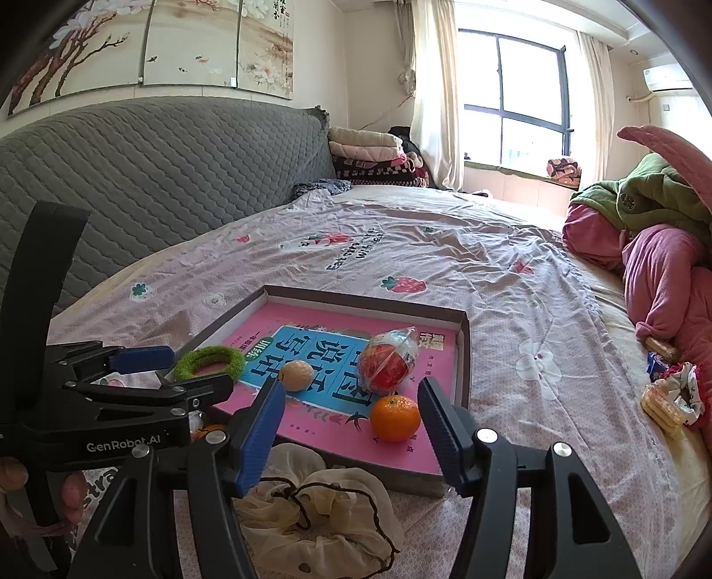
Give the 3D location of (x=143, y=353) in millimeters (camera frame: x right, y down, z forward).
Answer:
(-159, 32, 160)

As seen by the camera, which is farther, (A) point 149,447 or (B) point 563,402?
(B) point 563,402

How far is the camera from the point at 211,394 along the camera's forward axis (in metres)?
0.139

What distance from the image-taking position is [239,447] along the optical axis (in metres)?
0.069

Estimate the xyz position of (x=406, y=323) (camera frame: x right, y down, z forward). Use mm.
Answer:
(70, 15, 356)

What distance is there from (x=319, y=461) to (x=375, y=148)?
6.369ft

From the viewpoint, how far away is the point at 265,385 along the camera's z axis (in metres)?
0.106

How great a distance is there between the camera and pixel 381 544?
0.116 m

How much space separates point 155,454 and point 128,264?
818 millimetres

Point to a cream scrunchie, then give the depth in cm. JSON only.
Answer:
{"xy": [312, 503], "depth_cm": 13.2}

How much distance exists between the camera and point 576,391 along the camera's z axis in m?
0.228

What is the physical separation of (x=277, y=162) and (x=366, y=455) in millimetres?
1371

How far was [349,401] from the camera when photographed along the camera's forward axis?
0.817 feet

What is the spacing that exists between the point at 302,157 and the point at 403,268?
1.257 m

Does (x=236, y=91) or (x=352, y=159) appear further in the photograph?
(x=352, y=159)

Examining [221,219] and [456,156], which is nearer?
[221,219]

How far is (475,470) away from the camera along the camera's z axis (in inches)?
2.53

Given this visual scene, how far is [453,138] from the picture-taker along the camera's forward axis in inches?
81.20
